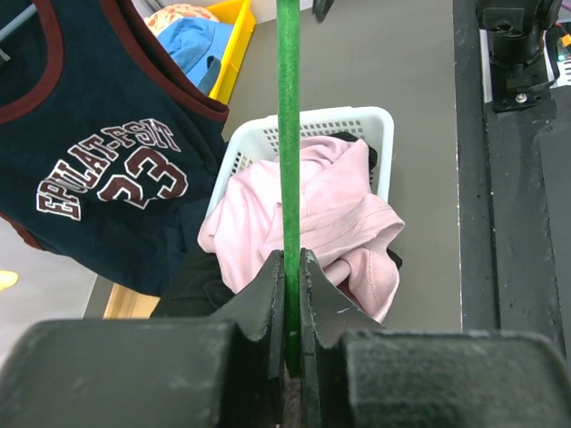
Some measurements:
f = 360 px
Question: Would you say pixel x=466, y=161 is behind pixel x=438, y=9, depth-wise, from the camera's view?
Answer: no

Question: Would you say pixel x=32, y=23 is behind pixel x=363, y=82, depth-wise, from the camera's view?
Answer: no

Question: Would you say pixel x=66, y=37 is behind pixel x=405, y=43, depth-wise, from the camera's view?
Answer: no

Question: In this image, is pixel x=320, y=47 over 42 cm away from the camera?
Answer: yes

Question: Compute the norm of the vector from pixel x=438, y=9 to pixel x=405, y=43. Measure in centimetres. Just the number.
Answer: 8.9

